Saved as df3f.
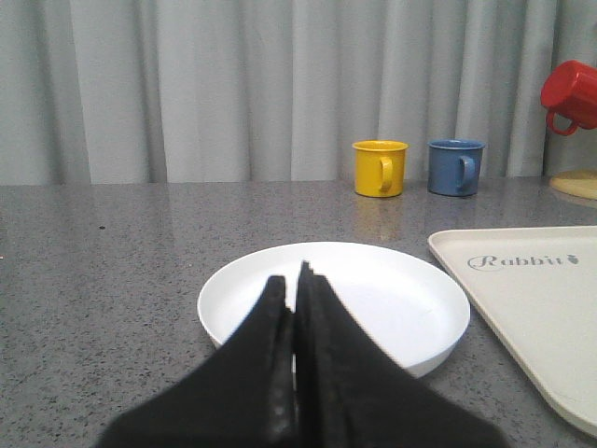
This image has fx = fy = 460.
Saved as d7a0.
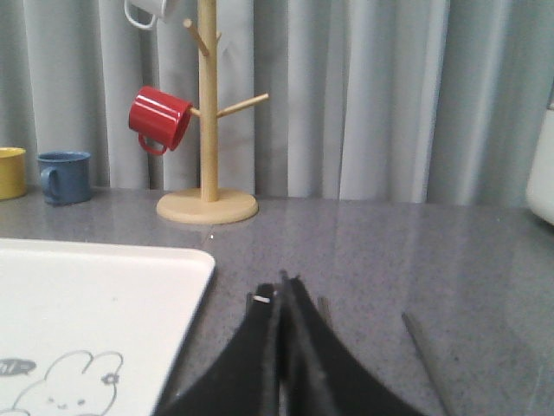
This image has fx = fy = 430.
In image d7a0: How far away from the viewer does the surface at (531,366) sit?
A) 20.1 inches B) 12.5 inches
B) 12.5 inches
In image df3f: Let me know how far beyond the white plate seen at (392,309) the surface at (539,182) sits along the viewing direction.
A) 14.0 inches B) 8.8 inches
A) 14.0 inches
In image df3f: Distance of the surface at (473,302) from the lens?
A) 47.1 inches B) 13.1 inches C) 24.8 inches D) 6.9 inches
B) 13.1 inches
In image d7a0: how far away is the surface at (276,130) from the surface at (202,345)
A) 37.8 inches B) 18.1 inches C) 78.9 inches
B) 18.1 inches
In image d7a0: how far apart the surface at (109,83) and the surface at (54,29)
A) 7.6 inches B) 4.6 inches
B) 4.6 inches
